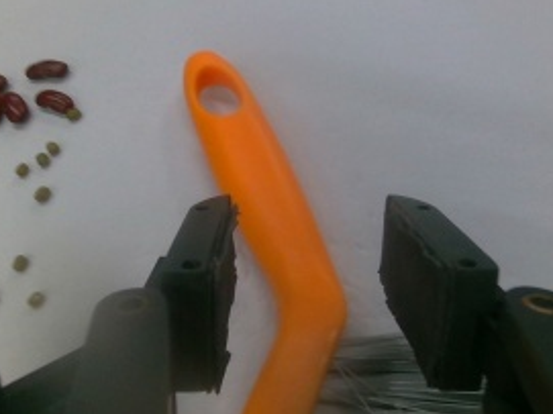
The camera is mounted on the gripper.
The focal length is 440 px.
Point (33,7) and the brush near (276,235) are 16.8 centimetres apart.
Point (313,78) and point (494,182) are 7.8 centimetres apart.
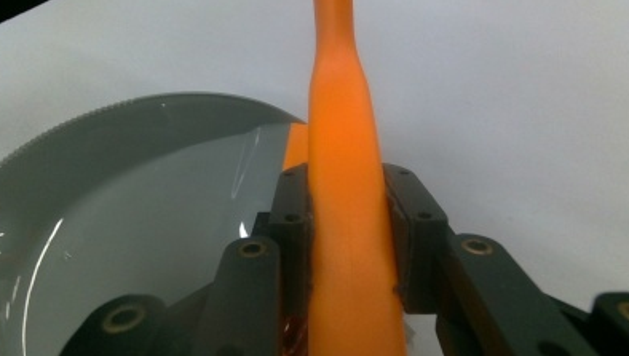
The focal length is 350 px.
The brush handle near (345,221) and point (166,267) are 11.2 centimetres apart.
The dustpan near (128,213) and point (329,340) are 14.7 centimetres apart.
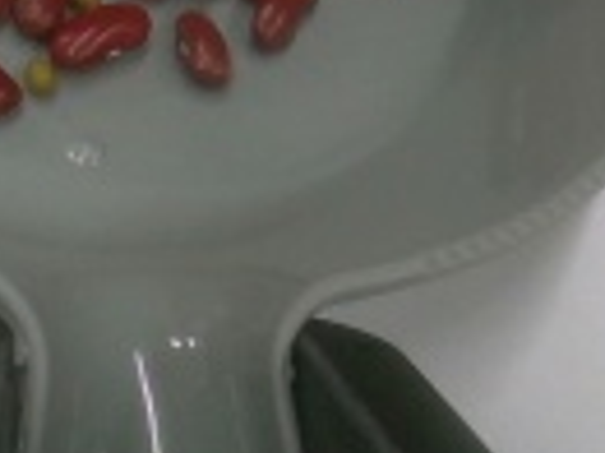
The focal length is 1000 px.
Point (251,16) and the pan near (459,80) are 3.3 centimetres apart.
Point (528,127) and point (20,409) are 8.3 centimetres apart.
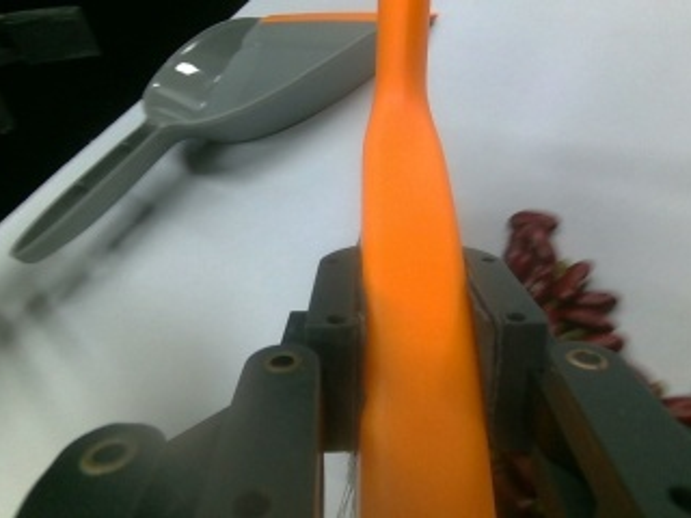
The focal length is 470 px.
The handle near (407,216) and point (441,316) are 2.1 centimetres apart.
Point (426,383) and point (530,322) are 1.9 centimetres apart.
